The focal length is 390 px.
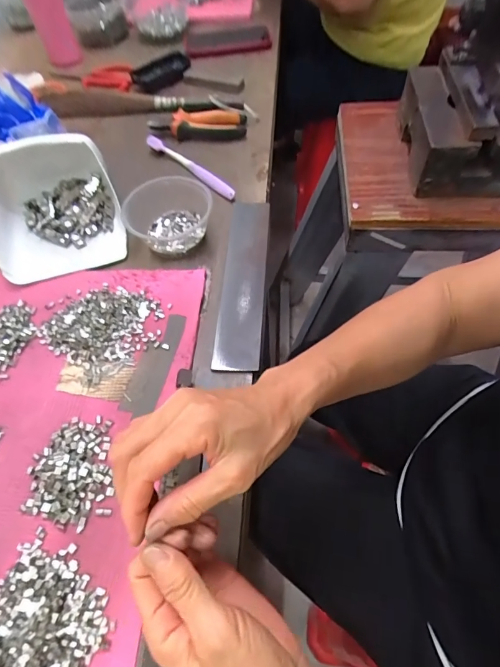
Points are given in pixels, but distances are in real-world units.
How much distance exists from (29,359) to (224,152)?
0.389 meters

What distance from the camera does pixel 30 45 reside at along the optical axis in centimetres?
83.5

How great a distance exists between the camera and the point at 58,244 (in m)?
0.497

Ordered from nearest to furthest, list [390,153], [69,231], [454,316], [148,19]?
[454,316] < [69,231] < [390,153] < [148,19]

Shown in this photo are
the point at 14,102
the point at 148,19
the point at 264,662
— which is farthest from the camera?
the point at 148,19

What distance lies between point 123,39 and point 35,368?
2.552ft

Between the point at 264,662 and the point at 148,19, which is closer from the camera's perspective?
the point at 264,662

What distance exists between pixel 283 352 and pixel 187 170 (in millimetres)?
552

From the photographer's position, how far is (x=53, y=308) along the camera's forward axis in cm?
44.6

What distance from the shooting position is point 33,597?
297 mm

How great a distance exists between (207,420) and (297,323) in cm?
106.5

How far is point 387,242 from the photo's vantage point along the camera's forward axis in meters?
0.587

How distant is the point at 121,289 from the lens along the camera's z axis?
0.449 m

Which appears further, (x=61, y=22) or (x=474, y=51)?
(x=61, y=22)

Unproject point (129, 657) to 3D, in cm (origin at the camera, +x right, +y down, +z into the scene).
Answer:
(-8.6, 23.2, 28.0)

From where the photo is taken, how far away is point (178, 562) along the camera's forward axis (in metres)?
0.221

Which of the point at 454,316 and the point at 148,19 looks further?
the point at 148,19

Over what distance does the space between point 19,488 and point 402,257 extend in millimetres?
573

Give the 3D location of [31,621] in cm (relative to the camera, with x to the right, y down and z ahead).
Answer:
(-16.0, 21.1, 28.7)

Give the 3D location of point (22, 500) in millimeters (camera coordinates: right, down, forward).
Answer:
(-198, 145, 340)

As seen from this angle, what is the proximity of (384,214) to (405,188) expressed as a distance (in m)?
0.060

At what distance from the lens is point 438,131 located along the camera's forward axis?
0.503 meters

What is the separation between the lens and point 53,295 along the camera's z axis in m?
0.457
